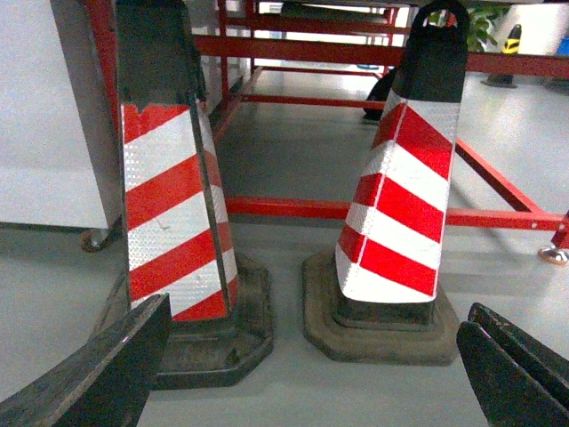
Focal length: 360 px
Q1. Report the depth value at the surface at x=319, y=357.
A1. Roughly 76.7 centimeters.

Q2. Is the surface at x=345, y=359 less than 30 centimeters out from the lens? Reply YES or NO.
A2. NO.

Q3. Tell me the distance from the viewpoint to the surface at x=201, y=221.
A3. Roughly 61.1 centimeters.

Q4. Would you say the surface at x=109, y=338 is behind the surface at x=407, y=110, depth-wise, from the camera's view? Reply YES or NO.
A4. NO.

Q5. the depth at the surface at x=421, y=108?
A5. Roughly 61.3 centimeters.

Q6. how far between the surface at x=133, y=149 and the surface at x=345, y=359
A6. Roughly 58.0 centimeters.

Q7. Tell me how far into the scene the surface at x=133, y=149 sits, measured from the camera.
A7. Roughly 55.1 centimeters.

